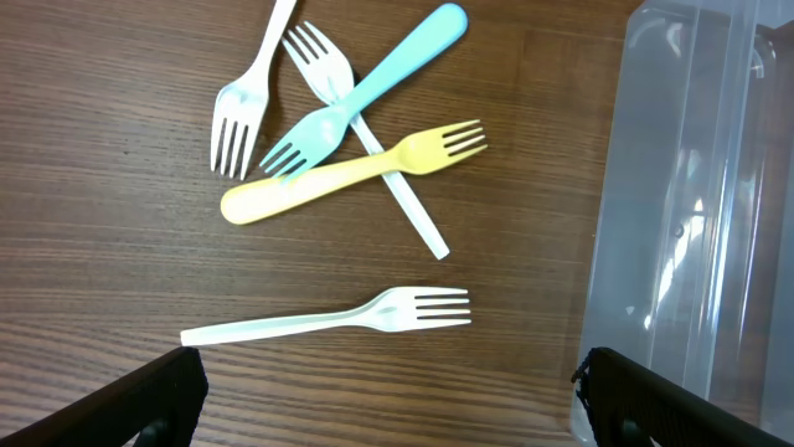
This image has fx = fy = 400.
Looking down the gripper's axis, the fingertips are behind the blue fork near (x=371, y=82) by 7.0 in.
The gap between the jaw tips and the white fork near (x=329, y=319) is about 5.9 in.
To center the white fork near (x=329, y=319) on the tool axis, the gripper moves 1.6 in to the left and 3.2 in down.
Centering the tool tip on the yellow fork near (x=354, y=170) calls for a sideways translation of 1.0 in to the left.
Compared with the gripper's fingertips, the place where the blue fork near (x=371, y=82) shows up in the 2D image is higher.
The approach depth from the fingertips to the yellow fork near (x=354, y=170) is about 6.0 in.
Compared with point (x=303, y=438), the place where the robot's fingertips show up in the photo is higher.
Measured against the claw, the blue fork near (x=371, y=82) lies left.
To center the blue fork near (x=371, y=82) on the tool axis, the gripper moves 0.6 in to the left and 1.7 in up.
